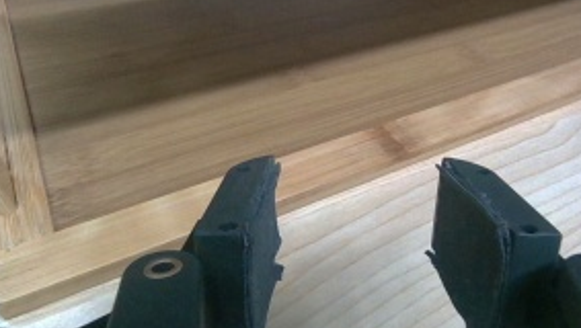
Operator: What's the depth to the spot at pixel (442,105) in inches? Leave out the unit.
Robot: 8.3
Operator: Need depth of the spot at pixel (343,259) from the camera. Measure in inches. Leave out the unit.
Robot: 6.5
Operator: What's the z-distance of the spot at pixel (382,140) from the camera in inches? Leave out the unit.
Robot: 7.6
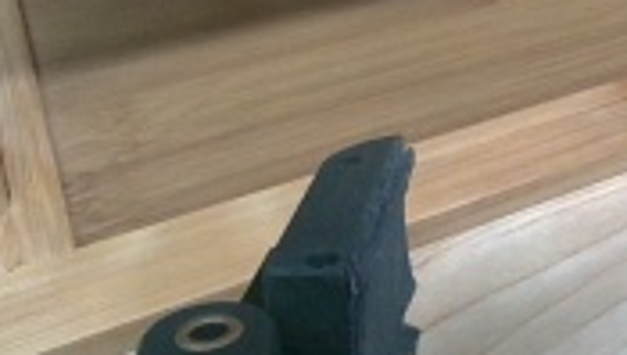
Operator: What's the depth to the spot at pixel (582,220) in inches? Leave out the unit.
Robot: 6.7
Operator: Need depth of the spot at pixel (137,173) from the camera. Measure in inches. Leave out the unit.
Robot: 7.2
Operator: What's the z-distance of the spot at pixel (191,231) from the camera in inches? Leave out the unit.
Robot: 6.5
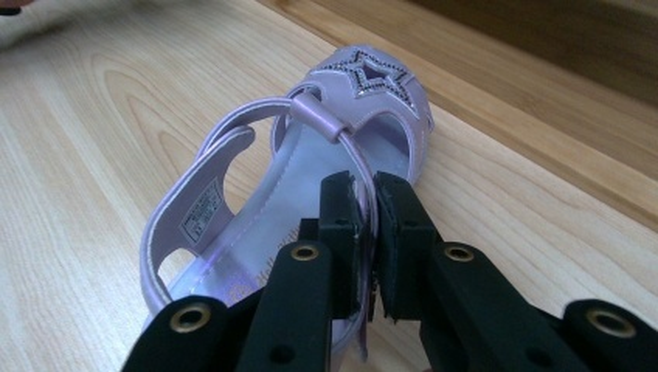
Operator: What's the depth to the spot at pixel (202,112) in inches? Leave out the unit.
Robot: 8.8
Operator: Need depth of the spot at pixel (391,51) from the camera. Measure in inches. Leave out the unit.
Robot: 9.1
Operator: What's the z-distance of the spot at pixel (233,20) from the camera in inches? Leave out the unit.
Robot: 11.1
